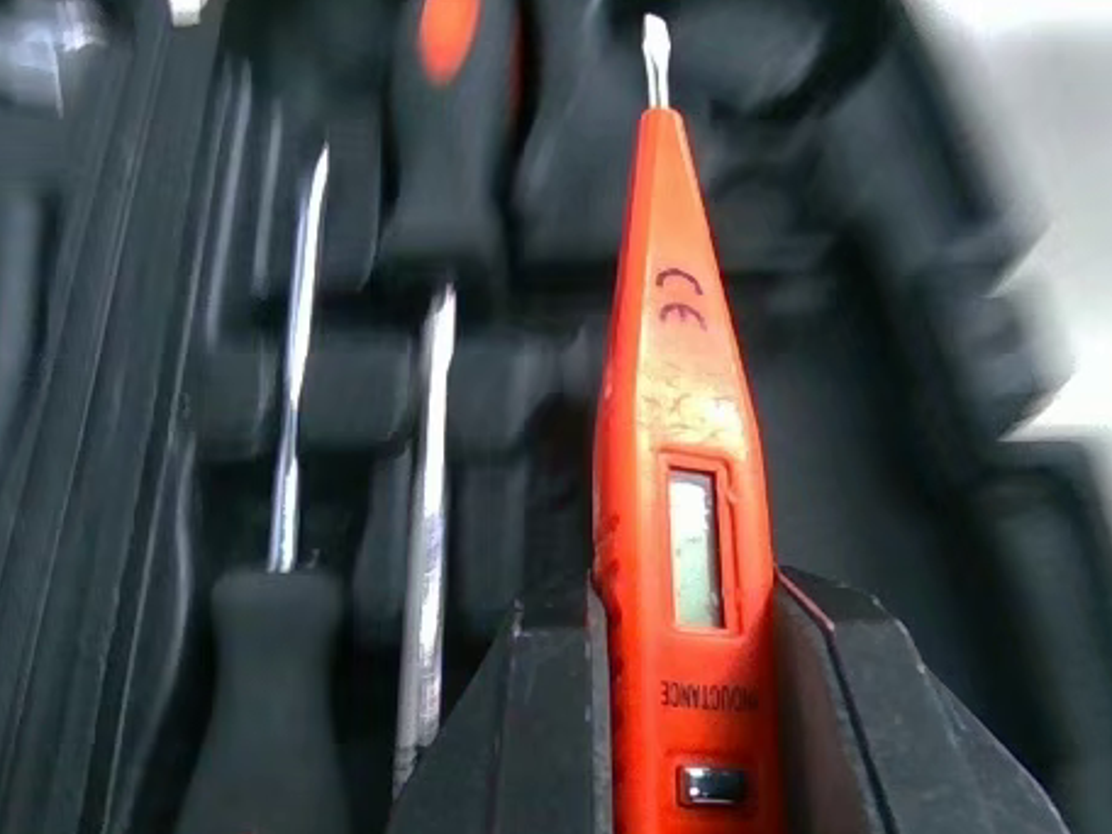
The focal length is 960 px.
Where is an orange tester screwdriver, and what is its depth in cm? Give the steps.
Location: (681, 452)
Endpoints: (597, 584), (777, 576)
Size in pixels = √((777 − 597)² + (584 − 576)²) = 180 px
Real size ≈ 1.7 cm
Distance = focal length × real size ÷ size in pixels = 960 × 1.7 ÷ 180 = 9.1 cm
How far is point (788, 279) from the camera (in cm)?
16.8
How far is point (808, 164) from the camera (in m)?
0.172
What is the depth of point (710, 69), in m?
0.184
